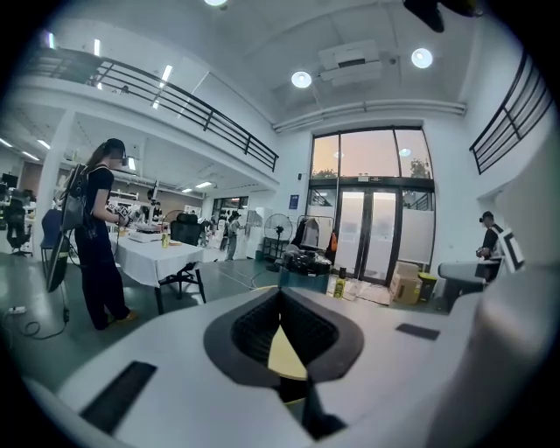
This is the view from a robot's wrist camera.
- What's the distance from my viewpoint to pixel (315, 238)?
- The depth is 352.9 centimetres.
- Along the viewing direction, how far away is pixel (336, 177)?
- Its depth is about 360.6 centimetres.
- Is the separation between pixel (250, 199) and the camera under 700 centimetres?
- yes
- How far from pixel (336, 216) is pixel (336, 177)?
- Roughly 118.3 centimetres.
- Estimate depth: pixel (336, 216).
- Pixel (336, 216) sits about 353.0 centimetres away.
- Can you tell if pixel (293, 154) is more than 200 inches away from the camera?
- no
